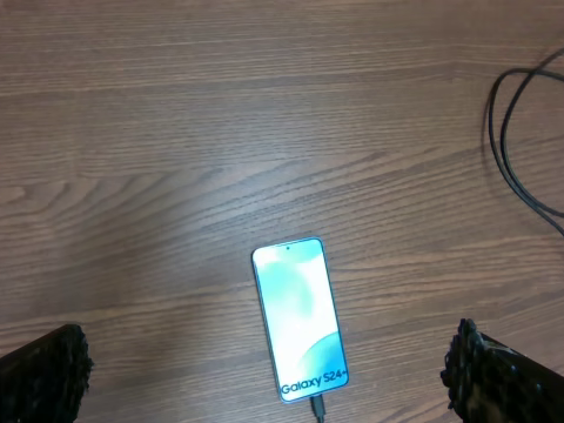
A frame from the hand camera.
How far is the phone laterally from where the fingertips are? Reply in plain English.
2.8 cm to the right or so.
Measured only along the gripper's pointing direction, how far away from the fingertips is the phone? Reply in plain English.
It's 23.2 cm.
